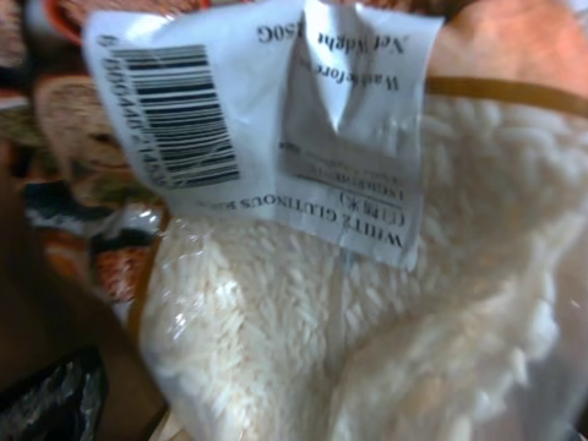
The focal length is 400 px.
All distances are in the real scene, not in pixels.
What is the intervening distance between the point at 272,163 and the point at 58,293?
0.07 metres

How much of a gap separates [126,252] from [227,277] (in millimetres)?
20

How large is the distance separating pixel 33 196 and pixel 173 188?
28 millimetres

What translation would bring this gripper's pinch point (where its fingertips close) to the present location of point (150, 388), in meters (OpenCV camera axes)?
(-0.044, 0.012, 0.016)

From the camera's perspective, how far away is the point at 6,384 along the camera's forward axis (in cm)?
10.9

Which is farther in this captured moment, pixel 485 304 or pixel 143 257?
pixel 143 257

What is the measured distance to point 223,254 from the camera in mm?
81

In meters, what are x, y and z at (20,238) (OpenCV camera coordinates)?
(-0.064, 0.004, 0.095)

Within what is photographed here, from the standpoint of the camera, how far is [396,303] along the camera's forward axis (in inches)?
2.62

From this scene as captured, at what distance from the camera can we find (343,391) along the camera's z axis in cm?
7.6

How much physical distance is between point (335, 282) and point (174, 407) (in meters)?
0.05

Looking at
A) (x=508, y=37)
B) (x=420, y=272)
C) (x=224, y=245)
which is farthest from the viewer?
(x=224, y=245)

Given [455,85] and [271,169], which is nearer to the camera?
[455,85]

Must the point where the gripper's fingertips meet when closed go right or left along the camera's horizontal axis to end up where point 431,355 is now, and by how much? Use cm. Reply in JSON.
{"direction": "right", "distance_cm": 1.7}

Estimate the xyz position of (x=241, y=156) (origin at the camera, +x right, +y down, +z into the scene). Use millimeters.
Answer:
(-8, -10, 65)

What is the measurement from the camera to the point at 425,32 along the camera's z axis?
44 millimetres

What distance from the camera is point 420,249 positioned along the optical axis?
0.193 ft

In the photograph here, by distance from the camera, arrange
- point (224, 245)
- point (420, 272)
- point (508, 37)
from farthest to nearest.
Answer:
point (224, 245)
point (420, 272)
point (508, 37)

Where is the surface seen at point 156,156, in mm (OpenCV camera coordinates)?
(-22, -10, 64)

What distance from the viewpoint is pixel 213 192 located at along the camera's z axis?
7.1 centimetres

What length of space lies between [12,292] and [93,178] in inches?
2.05

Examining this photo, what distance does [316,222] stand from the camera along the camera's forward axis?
7.0 cm

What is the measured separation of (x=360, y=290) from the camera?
7.1cm

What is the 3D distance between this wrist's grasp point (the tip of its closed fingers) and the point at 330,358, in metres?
0.02
